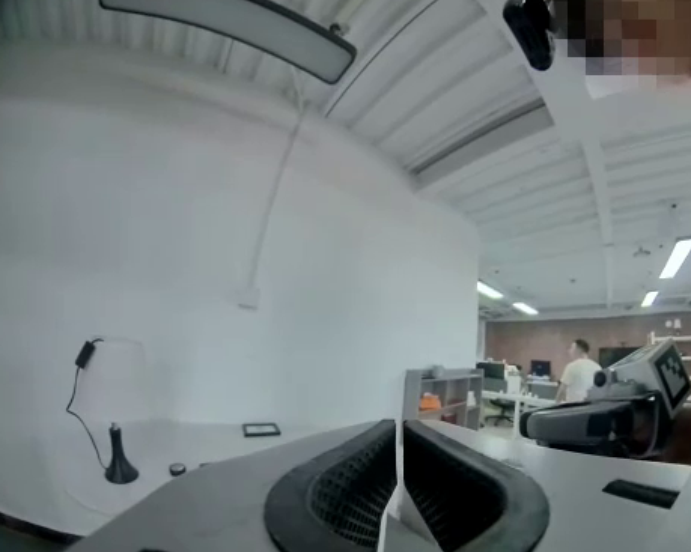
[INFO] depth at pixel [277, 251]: 108 centimeters
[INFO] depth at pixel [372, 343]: 123 centimeters
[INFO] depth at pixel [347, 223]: 130 centimeters
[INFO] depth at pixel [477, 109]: 106 centimeters
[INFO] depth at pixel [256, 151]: 111 centimeters
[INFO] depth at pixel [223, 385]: 85 centimeters
